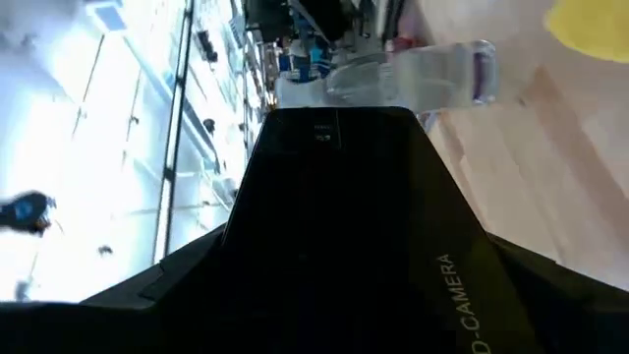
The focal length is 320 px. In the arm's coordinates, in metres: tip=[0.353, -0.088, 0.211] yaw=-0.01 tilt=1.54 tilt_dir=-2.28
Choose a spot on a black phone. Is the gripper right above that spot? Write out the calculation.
Black phone: at (344, 236)
Going straight down, the gripper lands: right of the image
Error right in the image: about 0.005 m, ignoring height (the point only appears left of the landing spot because of the viewpoint)
Error up in the image: about 0.026 m
Image right, in the arm's axes = (cos(yaw), sin(yaw)) = (cos(-0.01), sin(-0.01)) = (1.000, -0.010)
Image up, in the arm's axes = (-sin(yaw), cos(yaw)) = (0.010, 1.000)
Move = error right * image right + error up * image up = 0.005 * (1.000, -0.010) + 0.026 * (0.010, 1.000) = (0.005, 0.026) m
Goal = tip + move = (0.353, -0.088) + (0.005, 0.026) = (0.358, -0.062) m
Length of the move = sqrt(0.005^2 + 0.026^2) = 0.026 m
Lined up (within 0.02 m)? 0.026 >= 0.02, so no
